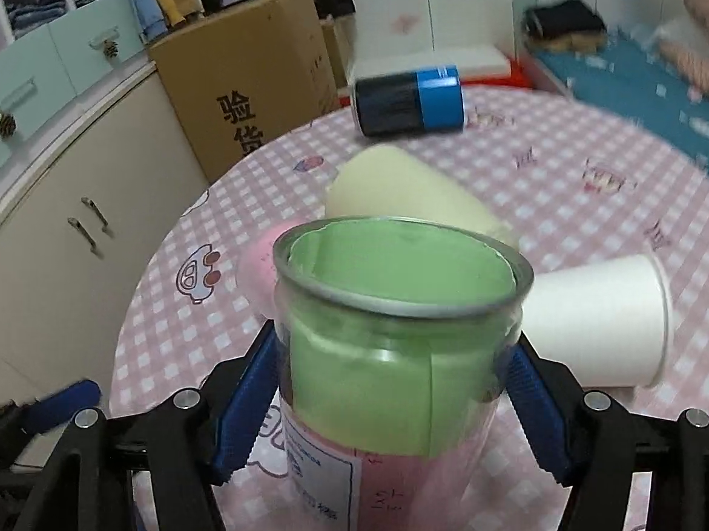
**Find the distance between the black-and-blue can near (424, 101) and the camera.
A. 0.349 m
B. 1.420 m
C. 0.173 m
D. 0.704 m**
A.

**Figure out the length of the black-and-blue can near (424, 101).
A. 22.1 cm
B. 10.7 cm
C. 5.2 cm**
B.

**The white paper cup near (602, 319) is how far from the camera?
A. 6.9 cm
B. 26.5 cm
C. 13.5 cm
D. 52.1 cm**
C.

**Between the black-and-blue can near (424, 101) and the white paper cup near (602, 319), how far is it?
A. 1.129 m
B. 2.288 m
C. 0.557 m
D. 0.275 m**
D.

